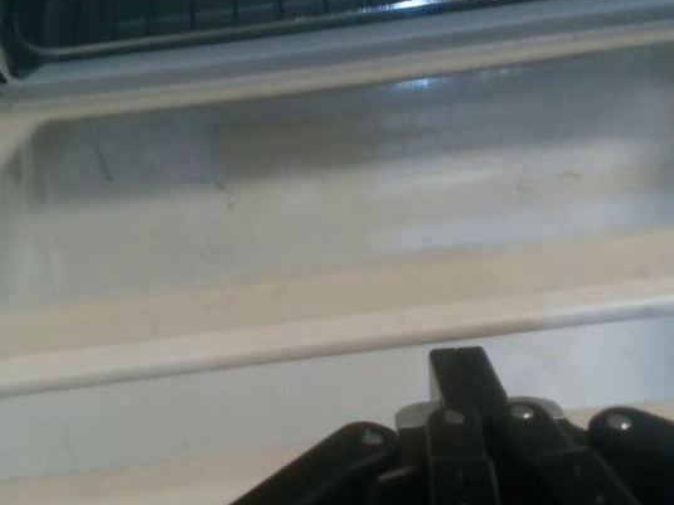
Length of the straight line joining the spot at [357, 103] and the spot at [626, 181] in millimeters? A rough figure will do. 145 mm
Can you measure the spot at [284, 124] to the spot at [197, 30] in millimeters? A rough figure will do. 71 mm
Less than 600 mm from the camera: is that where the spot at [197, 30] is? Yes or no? Yes
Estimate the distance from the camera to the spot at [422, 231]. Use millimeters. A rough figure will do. 382 mm
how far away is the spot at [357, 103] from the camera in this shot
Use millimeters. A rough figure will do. 418 mm
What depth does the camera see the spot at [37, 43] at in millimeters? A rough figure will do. 402 mm
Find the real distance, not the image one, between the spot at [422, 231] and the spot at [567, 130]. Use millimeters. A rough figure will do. 96 mm
